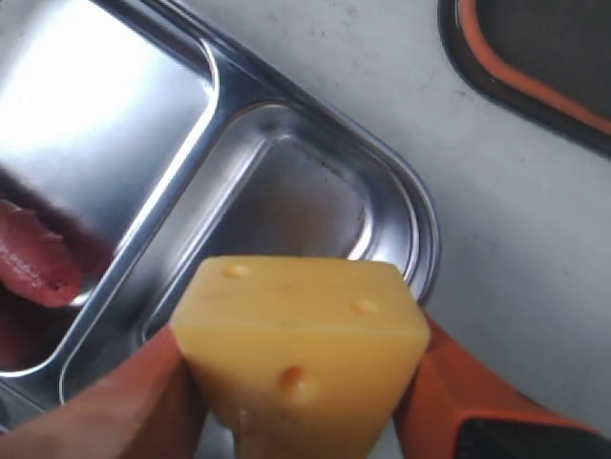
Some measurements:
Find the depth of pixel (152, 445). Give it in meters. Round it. 0.07 meters
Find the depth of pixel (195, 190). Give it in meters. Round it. 0.19 meters
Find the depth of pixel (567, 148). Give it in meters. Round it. 0.20 meters
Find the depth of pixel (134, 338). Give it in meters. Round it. 0.21 meters
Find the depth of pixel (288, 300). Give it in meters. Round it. 0.09 meters
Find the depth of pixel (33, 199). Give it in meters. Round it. 0.21 meters
